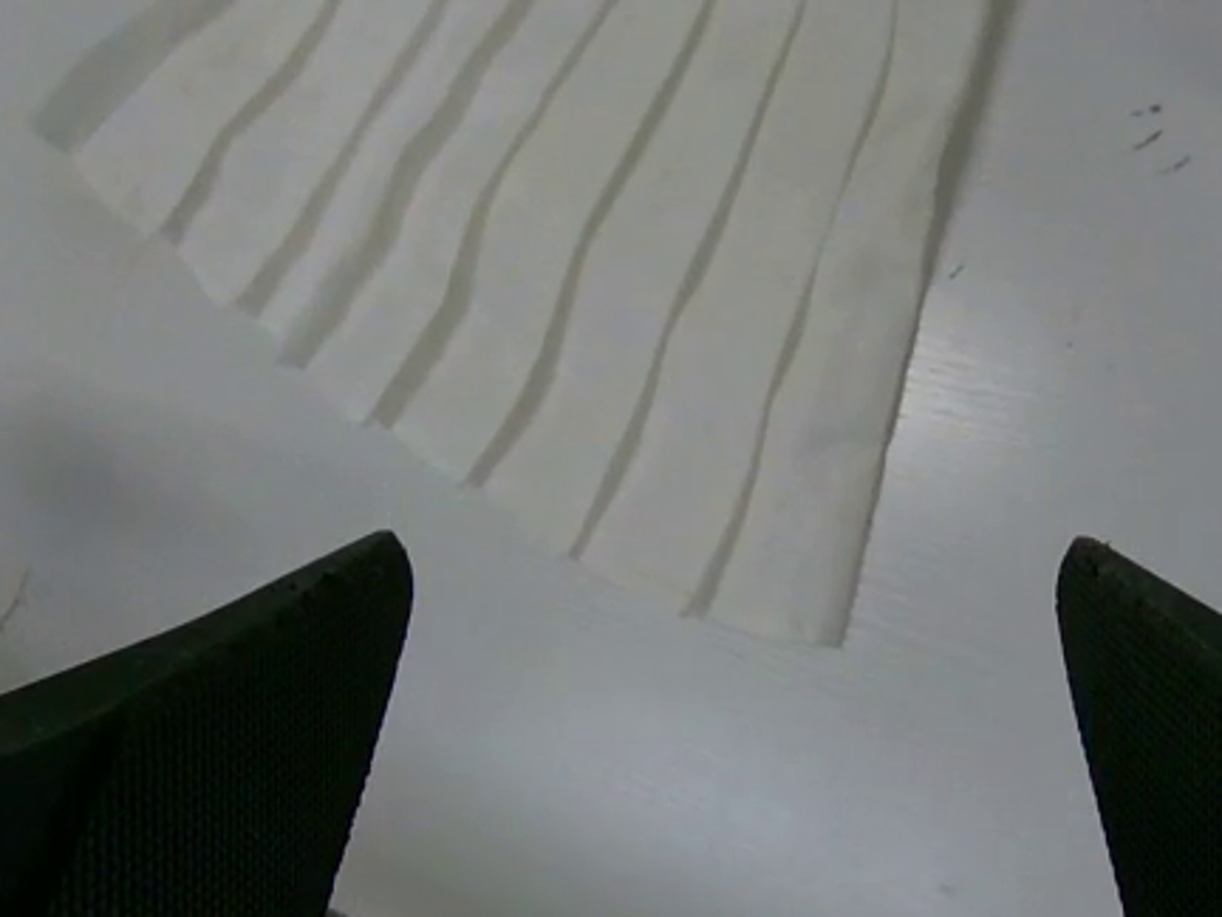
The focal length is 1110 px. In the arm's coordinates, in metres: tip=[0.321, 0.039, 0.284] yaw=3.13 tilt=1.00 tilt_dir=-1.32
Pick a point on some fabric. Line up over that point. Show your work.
Fabric: pixel (553, 125)
Spot straight below the gripper: (1047, 523)
Error right in the image ≈ -0.206 m
Error up in the image ≈ 0.170 m
Image right, in the arm's axes = (cos(yaw), sin(yaw)) = (cos(3.13), sin(3.13)) = (-1.000, 0.012)
Image up, in the arm's axes = (-sin(yaw), cos(yaw)) = (-0.012, -1.000)
Move = error right × image right + error up × image up = -0.206 × (-1.000, 0.012) + 0.170 × (-0.012, -1.000) = (0.204, -0.172) m
Goal = tip + move = (0.321, 0.039) + (0.204, -0.172) = (0.525, -0.133) m
Length of the move = √(0.204² + (-0.172)²) = 0.267 m
Lined up before the move (within 0.02 m)? 0.267 ≥ 0.02, so no
